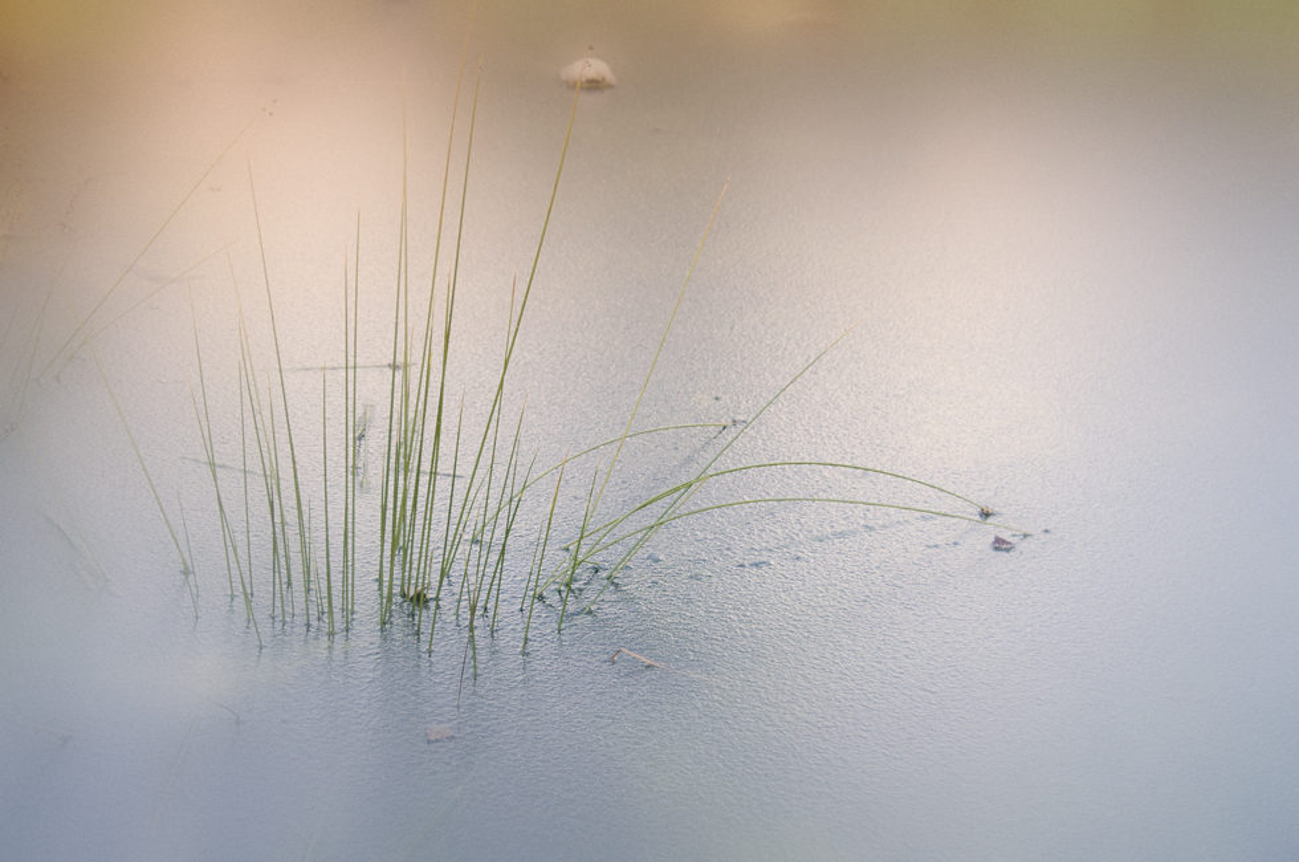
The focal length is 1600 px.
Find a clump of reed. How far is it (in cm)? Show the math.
Pixel: (438, 468)
Opposite edges: (139, 462), (981, 508)
Span in the image = sqrt((981 - 139)^2 + (508 - 462)^2) = 843 px
Physical span ≈ 75.0 cm
Distance = focal length * physical span / span in the image = 1600 * 75.0 / 843 = 142.3 cm
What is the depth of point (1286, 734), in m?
1.271
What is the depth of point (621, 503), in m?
1.481
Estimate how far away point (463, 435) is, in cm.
155.5
